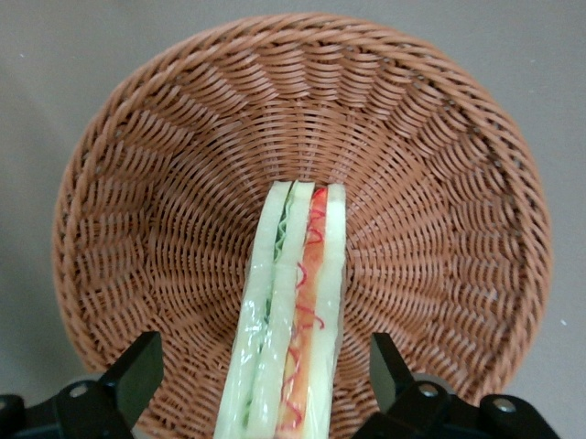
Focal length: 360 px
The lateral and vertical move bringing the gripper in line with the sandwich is 12 millimetres right and 6 millimetres up.
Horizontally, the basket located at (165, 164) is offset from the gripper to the left.
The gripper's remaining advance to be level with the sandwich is 16 millimetres.
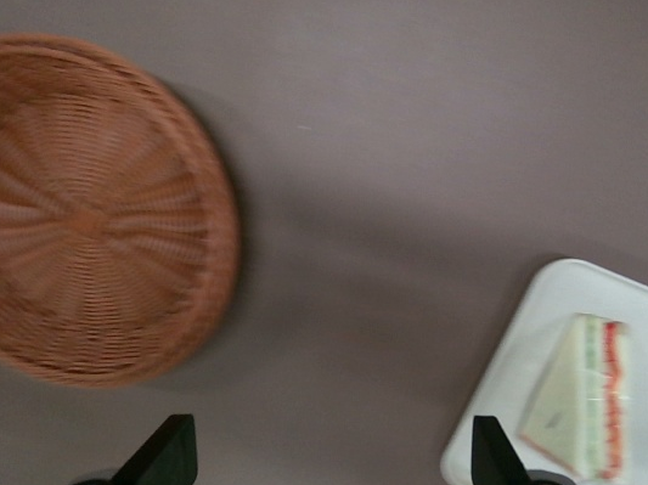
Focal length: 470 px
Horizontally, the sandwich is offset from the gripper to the right.
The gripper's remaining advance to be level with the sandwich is 225 millimetres.
